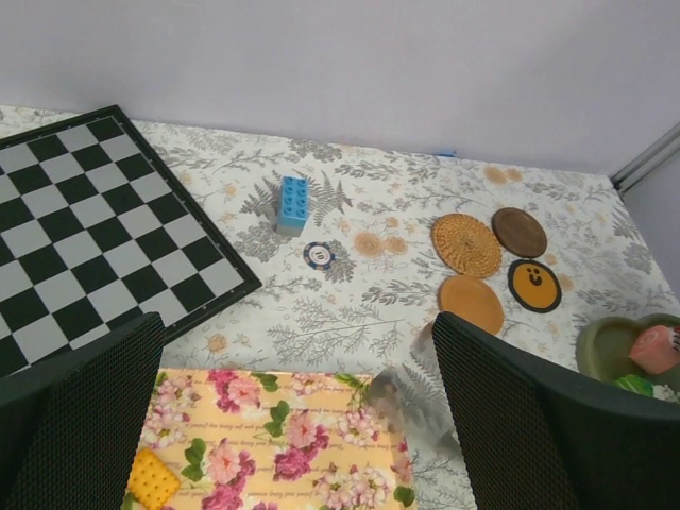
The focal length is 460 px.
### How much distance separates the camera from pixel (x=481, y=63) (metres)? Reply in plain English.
Seen from the camera, pixel (x=481, y=63) lies at a depth of 0.617 m.

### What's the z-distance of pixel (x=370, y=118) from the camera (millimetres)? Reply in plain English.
From the viewpoint of this photo, pixel (x=370, y=118) is 669 mm away.

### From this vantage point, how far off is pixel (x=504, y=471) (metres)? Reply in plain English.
The depth of pixel (x=504, y=471) is 0.100 m.

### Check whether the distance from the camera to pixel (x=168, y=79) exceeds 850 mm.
No

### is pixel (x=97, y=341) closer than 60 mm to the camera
No

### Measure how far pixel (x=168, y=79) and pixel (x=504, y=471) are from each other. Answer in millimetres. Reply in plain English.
Straight-line distance, pixel (x=168, y=79) to pixel (x=504, y=471): 584 mm.

